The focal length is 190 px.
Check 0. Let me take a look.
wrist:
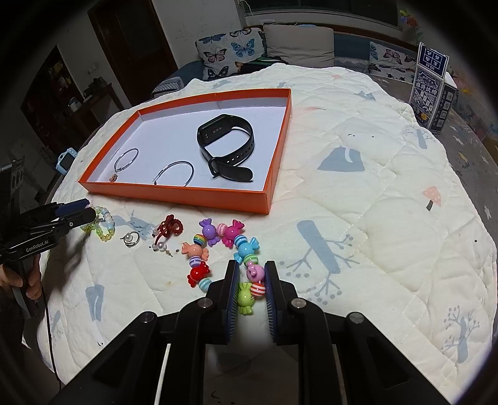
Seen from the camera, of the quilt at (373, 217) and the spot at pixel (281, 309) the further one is the quilt at (373, 217).
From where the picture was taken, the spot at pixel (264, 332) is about 4 in away.
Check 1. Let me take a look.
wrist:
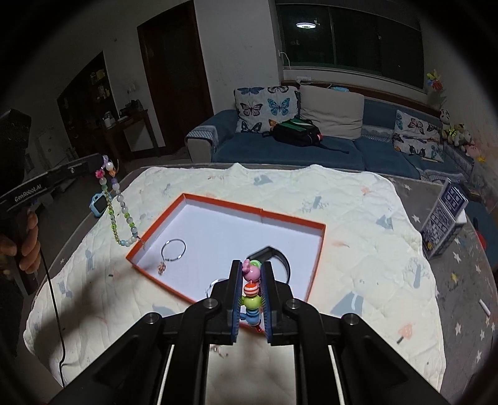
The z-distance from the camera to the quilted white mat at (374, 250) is 11 in.
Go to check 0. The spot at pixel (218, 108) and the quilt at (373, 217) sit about 10 in from each other.
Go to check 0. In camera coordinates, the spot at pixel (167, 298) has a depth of 5 in.
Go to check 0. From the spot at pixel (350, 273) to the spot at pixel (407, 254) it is 2 in.
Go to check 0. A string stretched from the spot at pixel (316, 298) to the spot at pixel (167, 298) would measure 4 in.
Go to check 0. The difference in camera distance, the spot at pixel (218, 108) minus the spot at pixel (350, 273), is 6 in.
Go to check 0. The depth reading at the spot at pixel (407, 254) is 4 in.
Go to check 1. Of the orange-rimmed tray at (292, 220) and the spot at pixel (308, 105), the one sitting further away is the spot at pixel (308, 105).
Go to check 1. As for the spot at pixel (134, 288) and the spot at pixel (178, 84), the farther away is the spot at pixel (178, 84).
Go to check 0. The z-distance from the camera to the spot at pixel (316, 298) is 4 in.
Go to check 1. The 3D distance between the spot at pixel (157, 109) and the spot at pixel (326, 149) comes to 85 in.
